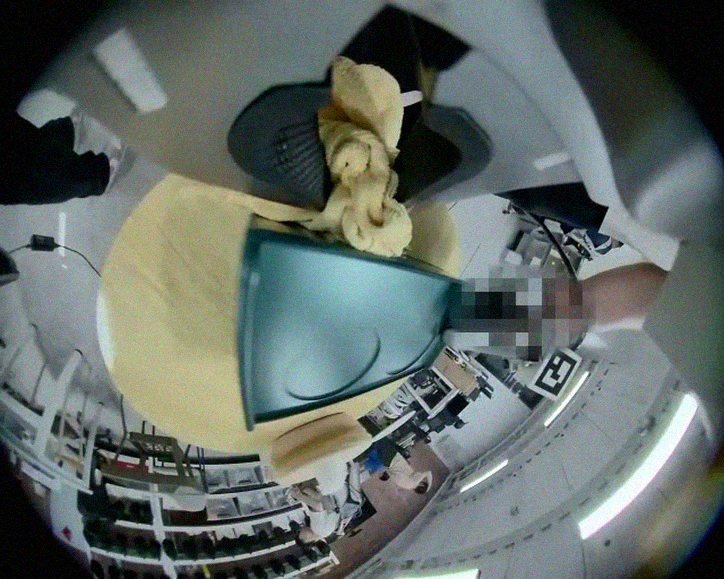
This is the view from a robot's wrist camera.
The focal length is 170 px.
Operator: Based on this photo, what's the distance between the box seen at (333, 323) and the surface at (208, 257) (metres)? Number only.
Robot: 0.110
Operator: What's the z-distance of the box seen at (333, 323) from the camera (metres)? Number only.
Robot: 0.111
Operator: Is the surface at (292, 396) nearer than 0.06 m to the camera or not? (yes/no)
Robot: No
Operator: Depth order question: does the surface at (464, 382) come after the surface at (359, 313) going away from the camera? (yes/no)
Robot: Yes
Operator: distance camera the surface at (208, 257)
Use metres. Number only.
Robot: 0.105
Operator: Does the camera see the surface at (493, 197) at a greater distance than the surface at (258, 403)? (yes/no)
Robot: Yes
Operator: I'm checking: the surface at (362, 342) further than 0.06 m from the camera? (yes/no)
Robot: Yes
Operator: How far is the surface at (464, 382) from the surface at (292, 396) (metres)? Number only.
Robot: 2.690
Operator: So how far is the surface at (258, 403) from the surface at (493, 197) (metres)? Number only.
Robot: 2.604
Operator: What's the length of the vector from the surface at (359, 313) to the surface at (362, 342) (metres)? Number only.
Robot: 0.030
